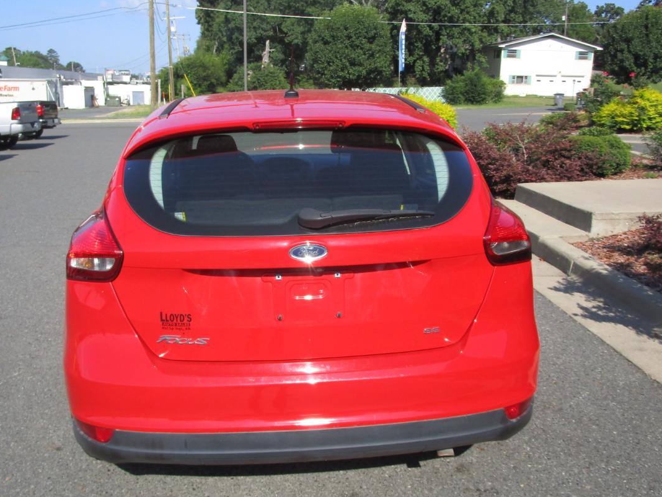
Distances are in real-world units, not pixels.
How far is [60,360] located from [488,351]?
2939 millimetres

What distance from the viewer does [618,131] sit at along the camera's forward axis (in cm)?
1660

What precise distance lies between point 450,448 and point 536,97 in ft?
198

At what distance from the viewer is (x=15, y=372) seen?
4.07 m

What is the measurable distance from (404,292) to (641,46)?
3998cm

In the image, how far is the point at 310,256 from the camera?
2.41 meters

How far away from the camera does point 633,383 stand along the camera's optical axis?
3.93 metres

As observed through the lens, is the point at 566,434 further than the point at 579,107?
No

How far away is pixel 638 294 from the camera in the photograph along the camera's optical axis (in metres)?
4.98

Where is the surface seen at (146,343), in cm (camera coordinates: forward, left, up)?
(246, 70, -36)

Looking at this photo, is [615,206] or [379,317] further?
[615,206]

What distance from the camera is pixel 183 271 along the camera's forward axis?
2418 mm

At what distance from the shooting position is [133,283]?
2.45 metres

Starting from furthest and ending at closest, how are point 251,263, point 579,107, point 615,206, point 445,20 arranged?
point 445,20
point 579,107
point 615,206
point 251,263

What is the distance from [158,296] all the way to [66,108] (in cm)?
7560

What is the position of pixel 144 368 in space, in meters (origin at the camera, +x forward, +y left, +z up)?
(2.45, 0.70, -0.45)

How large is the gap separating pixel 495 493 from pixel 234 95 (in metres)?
2.38

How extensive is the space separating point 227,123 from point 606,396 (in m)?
2.64

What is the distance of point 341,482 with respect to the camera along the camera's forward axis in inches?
118

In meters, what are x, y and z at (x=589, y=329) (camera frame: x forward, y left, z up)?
(4.75, -1.84, -0.58)

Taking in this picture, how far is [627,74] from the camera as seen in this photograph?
3701 cm

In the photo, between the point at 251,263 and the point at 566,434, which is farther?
the point at 566,434

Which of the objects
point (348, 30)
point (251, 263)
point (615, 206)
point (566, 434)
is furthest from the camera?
point (348, 30)
